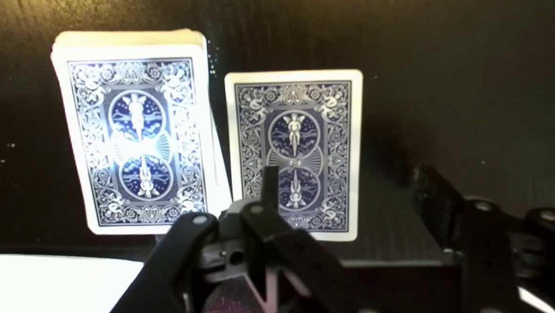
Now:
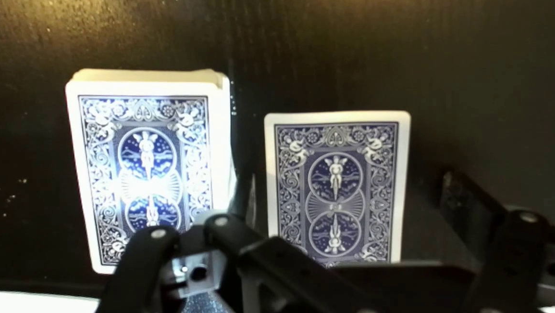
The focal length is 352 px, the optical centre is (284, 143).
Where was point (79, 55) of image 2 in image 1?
[59, 19]
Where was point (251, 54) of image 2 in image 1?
[226, 13]
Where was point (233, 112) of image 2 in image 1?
[212, 71]
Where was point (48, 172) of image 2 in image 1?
[36, 136]
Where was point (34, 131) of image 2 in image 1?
[20, 96]
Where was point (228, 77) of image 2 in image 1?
[204, 37]
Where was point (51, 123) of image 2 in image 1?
[36, 88]
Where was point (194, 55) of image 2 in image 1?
[171, 15]
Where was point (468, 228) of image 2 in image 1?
on the gripper
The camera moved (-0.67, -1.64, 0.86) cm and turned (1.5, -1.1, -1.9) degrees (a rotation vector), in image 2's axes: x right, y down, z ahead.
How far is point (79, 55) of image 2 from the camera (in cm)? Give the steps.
Match in image 1: (59, 19)
Lens distortion: small
Corrected for the turn = (59, 19) rotated by (-1.5, 1.1, 1.9) degrees = (74, 24)
Shift in y = 24 - 55 = -31 px
Pixels from centre = 24 - 143 = -119 px
Depth = (focal length * move down - pixels from centre * move ahead) / shift = (352 * (-1.64) - (-119) * 0.86) / (-31) = (-577.28 - (-102.34)) / (-31) = -474.94 / (-31) = 15.3 cm
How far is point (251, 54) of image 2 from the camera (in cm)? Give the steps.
Match in image 1: (226, 13)
Lens distortion: small
Corrected for the turn = (226, 13) rotated by (-1.5, 1.1, 1.9) degrees = (238, 22)
Shift in y = 22 - 54 = -32 px
Pixels from centre = 22 - 143 = -121 px
Depth = (focal length * move down - pixels from centre * move ahead) / shift = (352 * (-1.64) - (-121) * 0.86) / (-32) = (-577.28 - (-104.06)) / (-32) = -473.22 / (-32) = 14.8 cm
